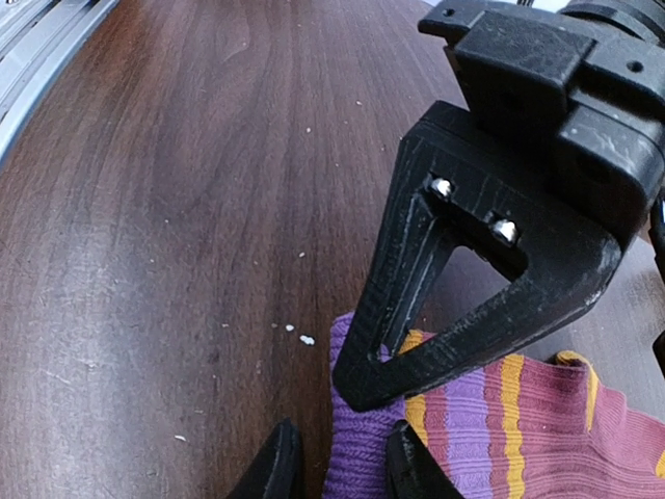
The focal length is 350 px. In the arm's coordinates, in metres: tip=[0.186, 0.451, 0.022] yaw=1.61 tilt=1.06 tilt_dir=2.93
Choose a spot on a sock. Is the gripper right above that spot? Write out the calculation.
Sock: at (356, 470)
Where the gripper would land: (343, 436)
Error right in the picture ~ 0.003 m
Error up in the picture ~ -0.010 m
Picture right, in the arm's axes = (cos(yaw), sin(yaw)) = (cos(1.61), sin(1.61)) = (-0.039, 0.999)
Picture up, in the arm's axes = (-sin(yaw), cos(yaw)) = (-0.999, -0.039)
Move = error right * picture right + error up * picture up = 0.003 * (-0.039, 0.999) + (-0.010) * (-0.999, -0.039) = (0.010, 0.003) m
Target = tip + move = (0.186, 0.451) + (0.010, 0.003) = (0.196, 0.454) m
Length of the move = sqrt(0.010**2 + 0.003**2) = 0.010 m
Lined up (within 0.02 m)? 0.010 < 0.02, so yes
